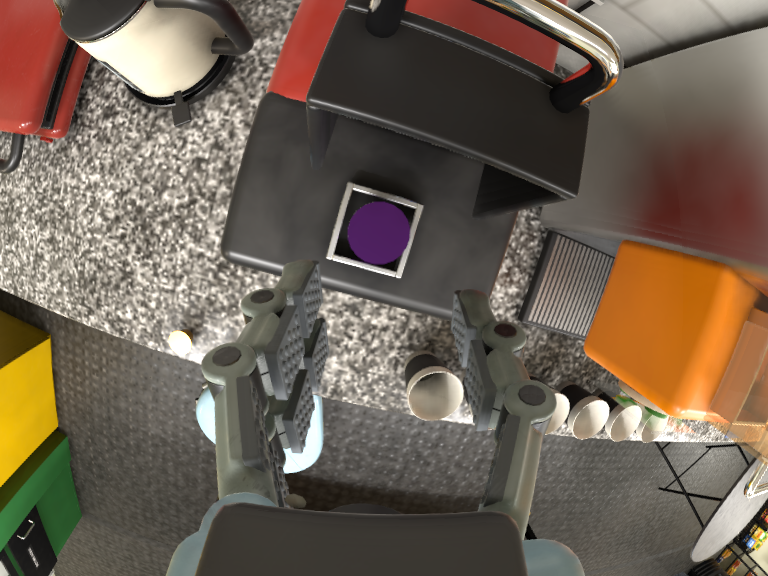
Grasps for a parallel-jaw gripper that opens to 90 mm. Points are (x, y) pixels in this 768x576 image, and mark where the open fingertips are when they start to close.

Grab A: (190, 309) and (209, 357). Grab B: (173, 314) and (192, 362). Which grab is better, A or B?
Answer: B

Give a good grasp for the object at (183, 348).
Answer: [[172, 323], [198, 351]]

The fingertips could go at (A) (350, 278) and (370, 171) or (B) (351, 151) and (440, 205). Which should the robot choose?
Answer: A

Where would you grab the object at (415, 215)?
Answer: [[319, 214], [426, 245]]

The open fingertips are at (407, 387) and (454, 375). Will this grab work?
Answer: No

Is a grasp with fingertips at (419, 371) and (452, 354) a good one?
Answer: No

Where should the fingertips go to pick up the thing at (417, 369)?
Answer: [[400, 372], [448, 364]]

